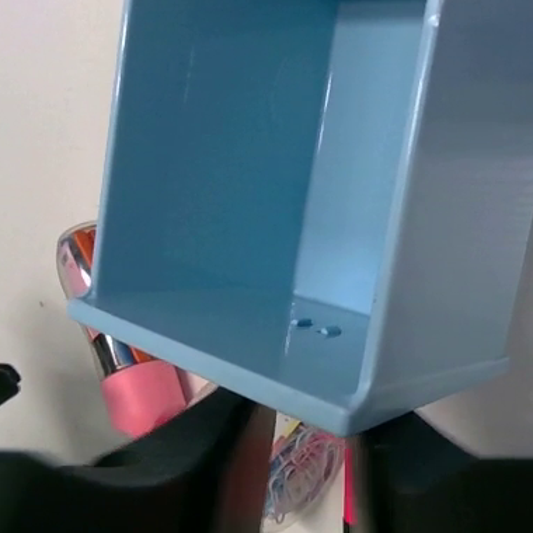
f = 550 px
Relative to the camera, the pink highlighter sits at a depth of 30 cm.
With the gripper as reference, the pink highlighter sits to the left.
